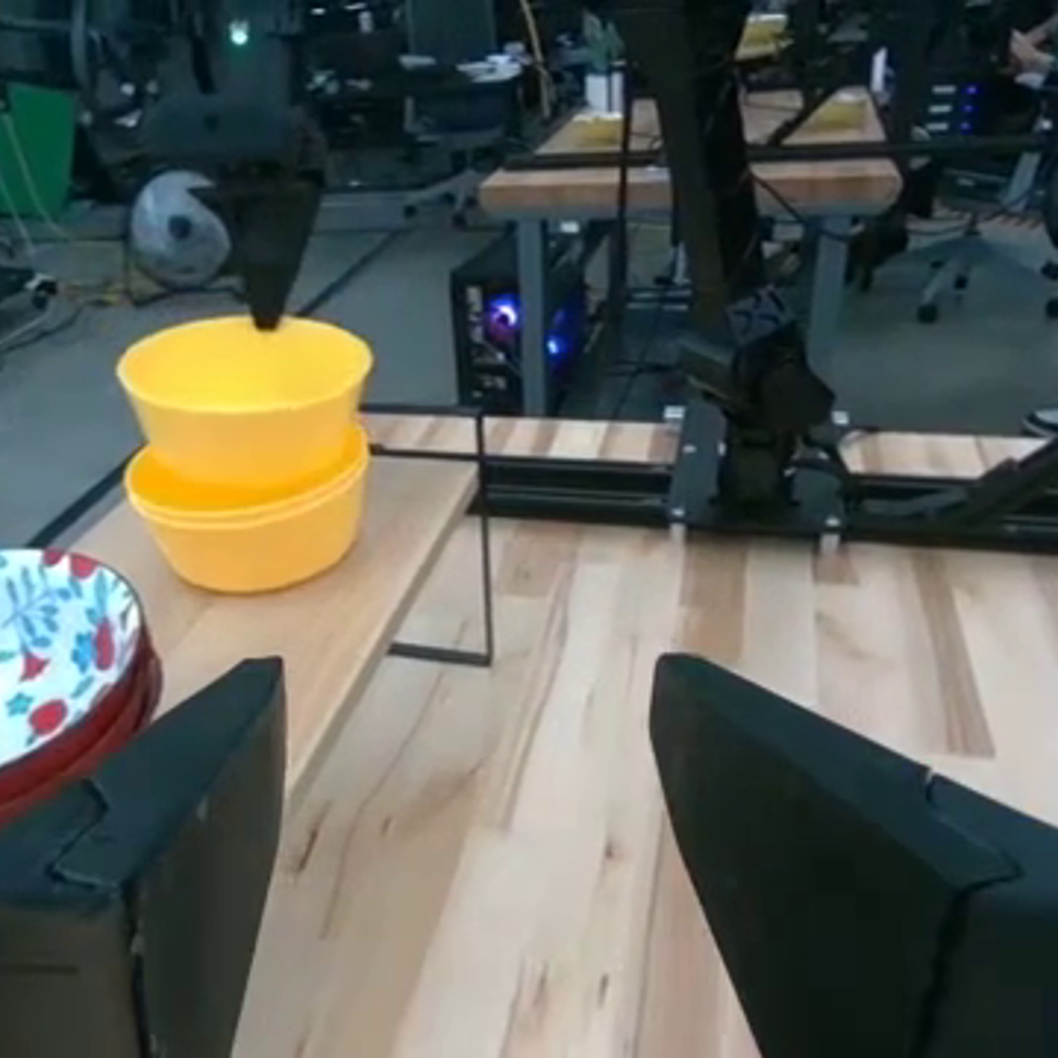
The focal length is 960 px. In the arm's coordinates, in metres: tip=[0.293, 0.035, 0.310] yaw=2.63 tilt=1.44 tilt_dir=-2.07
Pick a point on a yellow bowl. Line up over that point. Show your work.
Yellow bowl: at (257, 553)
Going straight down, the gripper lands: below the picture
Offset right in the picture ≈ -0.091 m
Offset up in the picture ≈ 0.294 m
Picture right, in the arm's axes = (cos(yaw), sin(yaw)) = (cos(2.63), sin(2.63)) = (-0.872, 0.490)
Picture up, in the arm's axes = (-sin(yaw), cos(yaw)) = (-0.490, -0.872)
Move = offset right × picture right + offset up × picture up = -0.091 × (-0.872, 0.490) + 0.294 × (-0.490, -0.872) = (-0.065, -0.301) m
Goal = tip + move = (0.293, 0.035) + (-0.065, -0.301) = (0.228, -0.266) m
Distance to move = √((-0.065)² + (-0.301)²) = 0.308 m
Lined up before moving (within 0.02 m)? 0.308 ≥ 0.02, so no
